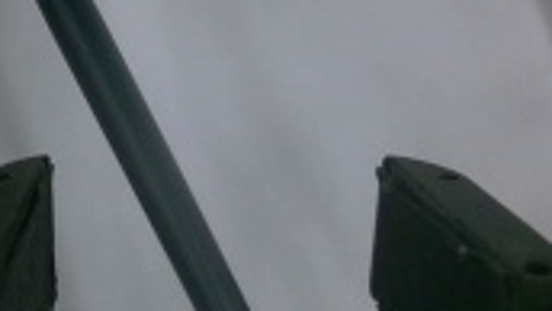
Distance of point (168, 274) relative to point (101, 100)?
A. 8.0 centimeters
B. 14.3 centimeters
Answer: A
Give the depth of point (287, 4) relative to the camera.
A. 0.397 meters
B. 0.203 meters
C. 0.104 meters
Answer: B
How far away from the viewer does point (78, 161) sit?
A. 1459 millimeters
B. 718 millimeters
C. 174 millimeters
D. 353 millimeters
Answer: C
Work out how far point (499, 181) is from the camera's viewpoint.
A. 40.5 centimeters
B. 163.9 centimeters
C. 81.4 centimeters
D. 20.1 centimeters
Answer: D
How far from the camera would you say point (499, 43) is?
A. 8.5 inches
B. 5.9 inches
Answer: A
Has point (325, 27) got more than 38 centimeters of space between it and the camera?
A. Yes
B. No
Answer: B
